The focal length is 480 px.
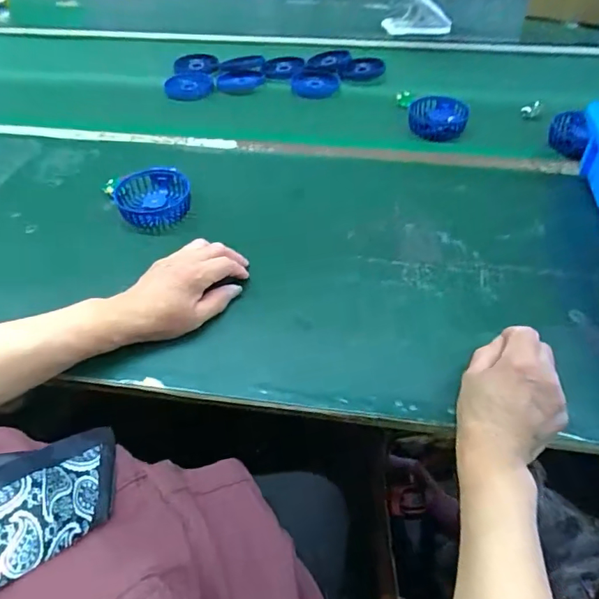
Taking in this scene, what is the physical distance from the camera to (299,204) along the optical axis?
59.8 cm

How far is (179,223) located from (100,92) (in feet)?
1.43

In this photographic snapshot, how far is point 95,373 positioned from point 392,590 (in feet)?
2.04

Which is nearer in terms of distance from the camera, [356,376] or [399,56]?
[356,376]

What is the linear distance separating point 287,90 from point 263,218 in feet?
1.14

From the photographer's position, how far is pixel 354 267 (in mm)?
525

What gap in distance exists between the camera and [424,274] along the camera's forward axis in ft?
1.71

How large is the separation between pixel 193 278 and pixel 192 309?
30 mm

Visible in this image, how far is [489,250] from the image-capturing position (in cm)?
54.7

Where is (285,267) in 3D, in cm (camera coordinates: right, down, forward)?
(-1.5, -3.6, 52.7)

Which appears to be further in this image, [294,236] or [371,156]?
[371,156]

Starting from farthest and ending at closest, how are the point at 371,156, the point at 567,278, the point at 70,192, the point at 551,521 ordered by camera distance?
the point at 551,521
the point at 371,156
the point at 70,192
the point at 567,278

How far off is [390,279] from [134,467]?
334 mm

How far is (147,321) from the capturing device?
0.43 m

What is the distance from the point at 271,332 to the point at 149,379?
121mm

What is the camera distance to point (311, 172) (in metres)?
0.64

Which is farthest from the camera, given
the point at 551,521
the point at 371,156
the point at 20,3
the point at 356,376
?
the point at 20,3

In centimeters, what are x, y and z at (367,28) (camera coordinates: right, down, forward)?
(14.4, -57.4, 100.5)

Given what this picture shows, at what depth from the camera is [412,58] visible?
3.052ft

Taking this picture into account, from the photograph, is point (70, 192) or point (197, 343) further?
point (70, 192)

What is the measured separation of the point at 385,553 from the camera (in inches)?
31.55

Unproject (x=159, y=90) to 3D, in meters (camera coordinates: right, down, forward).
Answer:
(-0.240, -0.359, 0.815)

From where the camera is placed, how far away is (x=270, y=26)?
38.65 inches
